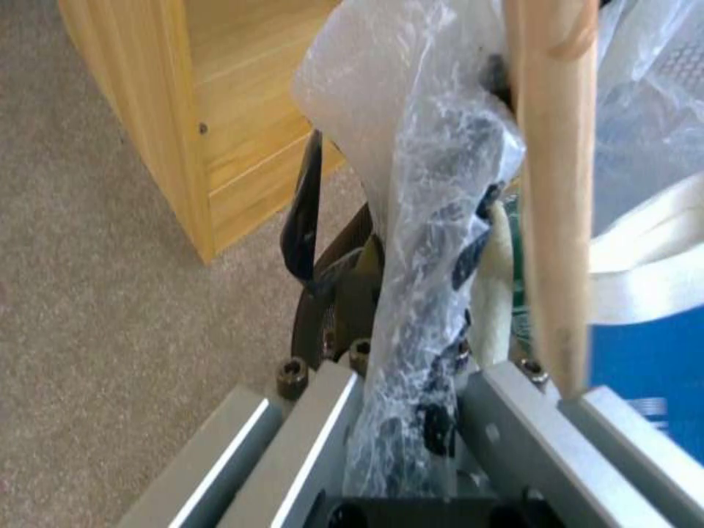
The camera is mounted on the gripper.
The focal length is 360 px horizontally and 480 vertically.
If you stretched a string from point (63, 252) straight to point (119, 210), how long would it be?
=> 6.7 cm.
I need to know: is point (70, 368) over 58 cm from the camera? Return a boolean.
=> False
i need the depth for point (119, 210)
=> 43.1 cm.
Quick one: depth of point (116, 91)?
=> 44.0 cm.
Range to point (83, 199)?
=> 42.6 cm.
